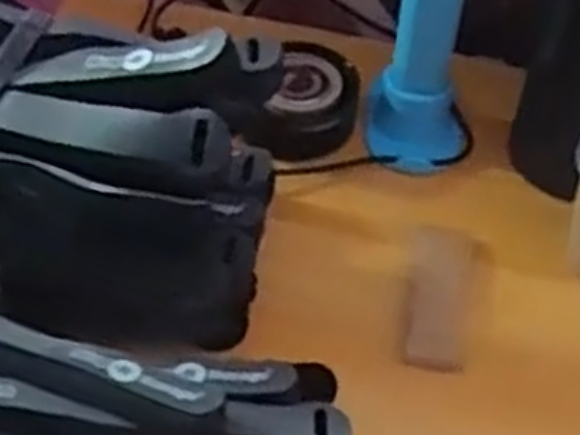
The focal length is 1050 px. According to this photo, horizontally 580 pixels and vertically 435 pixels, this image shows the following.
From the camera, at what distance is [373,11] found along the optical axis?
69.3 centimetres

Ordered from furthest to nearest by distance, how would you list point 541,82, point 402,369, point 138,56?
point 541,82 → point 402,369 → point 138,56

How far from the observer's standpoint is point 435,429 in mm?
476

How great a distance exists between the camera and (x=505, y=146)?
2.007 ft

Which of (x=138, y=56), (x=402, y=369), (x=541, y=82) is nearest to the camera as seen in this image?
(x=138, y=56)

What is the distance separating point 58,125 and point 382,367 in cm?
18.6

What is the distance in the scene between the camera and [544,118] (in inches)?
22.76

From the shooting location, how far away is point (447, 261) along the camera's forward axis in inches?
21.16

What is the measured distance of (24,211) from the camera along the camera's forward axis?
1.478 ft

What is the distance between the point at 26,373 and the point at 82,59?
0.450ft

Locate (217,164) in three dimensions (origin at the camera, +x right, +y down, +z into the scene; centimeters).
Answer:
(-3.0, -2.2, 43.4)

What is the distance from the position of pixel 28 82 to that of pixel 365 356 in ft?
0.654

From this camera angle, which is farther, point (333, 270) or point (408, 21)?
point (408, 21)

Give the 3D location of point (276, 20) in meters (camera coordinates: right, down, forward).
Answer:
(-0.009, -0.136, 0.721)

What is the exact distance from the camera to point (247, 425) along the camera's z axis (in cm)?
41.3

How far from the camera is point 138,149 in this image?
43.7 centimetres

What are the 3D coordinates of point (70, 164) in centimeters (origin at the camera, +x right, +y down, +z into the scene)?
(-9.3, -2.2, 44.1)

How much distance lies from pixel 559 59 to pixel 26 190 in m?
0.288

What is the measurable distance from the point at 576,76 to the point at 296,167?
162mm

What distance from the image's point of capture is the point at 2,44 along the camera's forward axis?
1.522 feet

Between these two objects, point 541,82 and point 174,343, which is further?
point 541,82

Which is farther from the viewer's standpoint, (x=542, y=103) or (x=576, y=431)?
(x=542, y=103)

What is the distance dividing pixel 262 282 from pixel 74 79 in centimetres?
13.5
